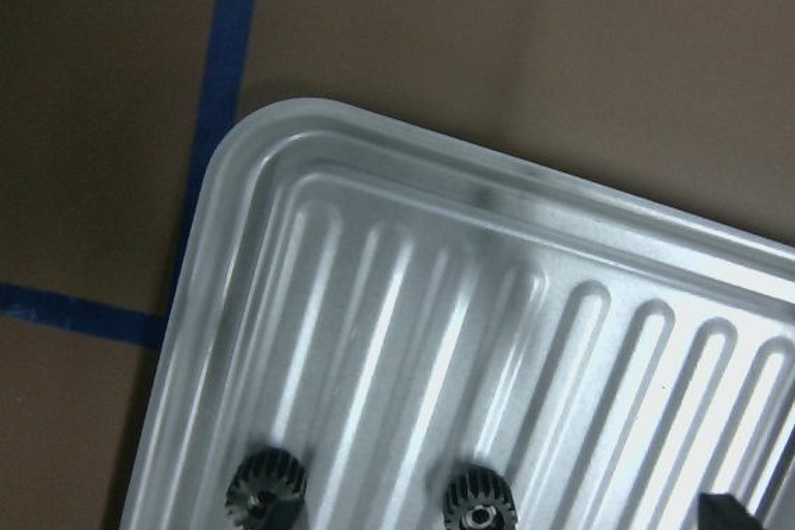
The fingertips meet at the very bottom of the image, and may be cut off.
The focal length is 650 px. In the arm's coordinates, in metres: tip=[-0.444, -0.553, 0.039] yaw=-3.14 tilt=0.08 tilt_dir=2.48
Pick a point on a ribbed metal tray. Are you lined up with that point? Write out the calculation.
Ribbed metal tray: at (409, 302)
Where the gripper would land: (482, 447)
Offset right in the picture ≈ -0.021 m
Offset up in the picture ≈ 0.047 m
Picture right, in the arm's axes = (cos(yaw), sin(yaw)) = (cos(-3.14), sin(-3.14)) = (-1.000, -0.002)
Picture up, in the arm's axes = (-sin(yaw), cos(yaw)) = (0.002, -1.000)
Move = offset right × picture right + offset up × picture up = -0.021 × (-1.000, -0.002) + 0.047 × (0.002, -1.000) = (0.021, -0.047) m
Goal = tip + move = (-0.444, -0.553) + (0.021, -0.047) = (-0.423, -0.600) m
Length of the move = √(0.021² + (-0.047)²) = 0.051 m
Lined up (within 0.02 m)? 0.051 ≥ 0.02, so no
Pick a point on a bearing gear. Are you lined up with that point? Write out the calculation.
Bearing gear: at (480, 509)
Where the gripper would land: (482, 447)
Offset right in the picture ≈ -0.002 m
Offset up in the picture ≈ -0.016 m
Picture right, in the arm's axes = (cos(yaw), sin(yaw)) = (cos(-3.14), sin(-3.14)) = (-1.000, -0.002)
Picture up, in the arm's axes = (-sin(yaw), cos(yaw)) = (0.002, -1.000)
Move = offset right × picture right + offset up × picture up = -0.002 × (-1.000, -0.002) + (-0.016) × (0.002, -1.000) = (0.002, 0.016) m
Goal = tip + move = (-0.444, -0.553) + (0.002, 0.016) = (-0.442, -0.537) m
Length of the move = √(0.002² + 0.016²) = 0.016 m
Lined up (within 0.02 m)? 0.016 < 0.02, so yes
